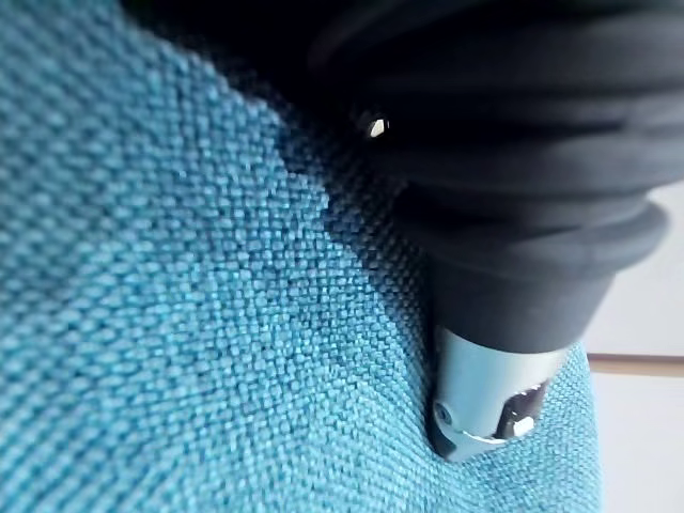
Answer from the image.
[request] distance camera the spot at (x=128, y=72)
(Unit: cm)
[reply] Roughly 6.4cm from the viewpoint.
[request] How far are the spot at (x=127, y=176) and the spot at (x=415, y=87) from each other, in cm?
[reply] About 6.3cm, straight-line.
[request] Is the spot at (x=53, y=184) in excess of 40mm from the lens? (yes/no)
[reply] yes
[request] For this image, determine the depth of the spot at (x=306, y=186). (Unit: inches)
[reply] Approximately 3.2in.
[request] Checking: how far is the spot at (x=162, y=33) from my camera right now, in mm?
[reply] 66mm.
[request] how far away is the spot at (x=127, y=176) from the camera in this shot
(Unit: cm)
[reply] Estimated at 6.8cm.
